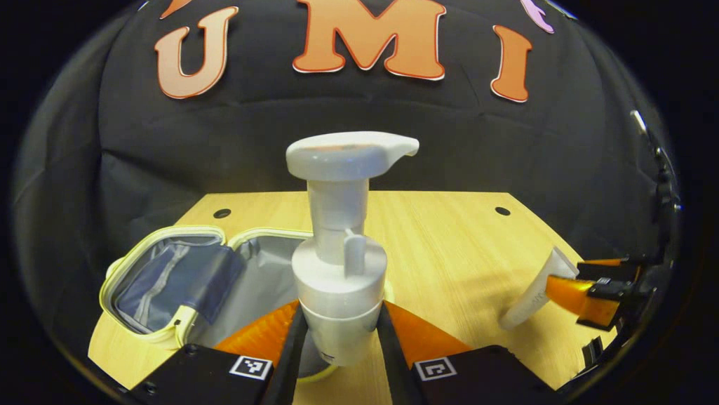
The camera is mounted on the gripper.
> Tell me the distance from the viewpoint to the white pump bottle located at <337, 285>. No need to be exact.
Around 0.09 metres.
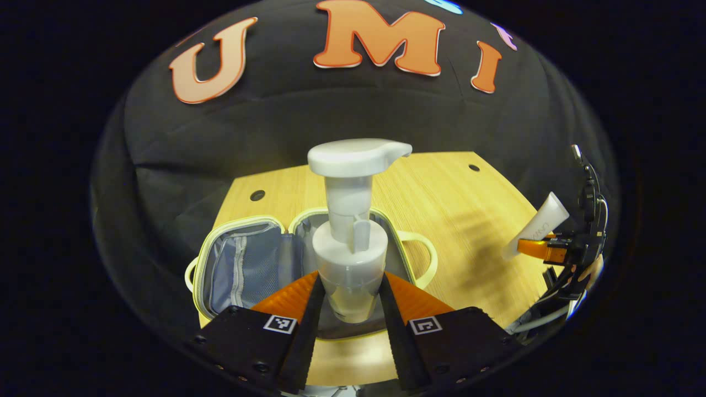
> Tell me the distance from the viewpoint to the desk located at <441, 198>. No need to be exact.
Around 0.51 metres.
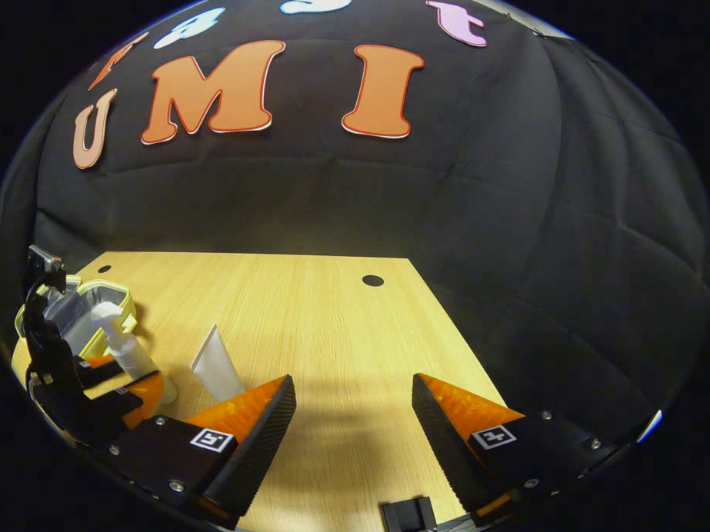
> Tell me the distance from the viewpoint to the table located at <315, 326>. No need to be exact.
Around 0.44 metres.
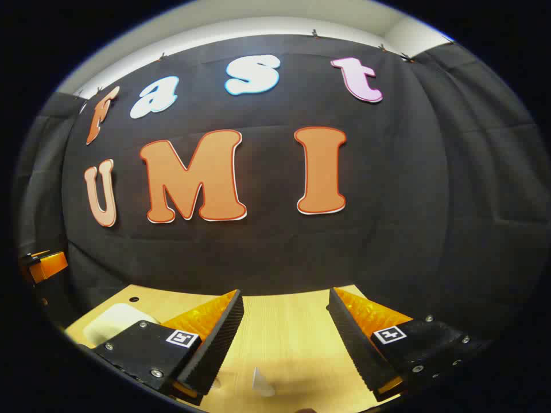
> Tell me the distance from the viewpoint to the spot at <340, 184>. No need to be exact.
Around 0.56 metres.
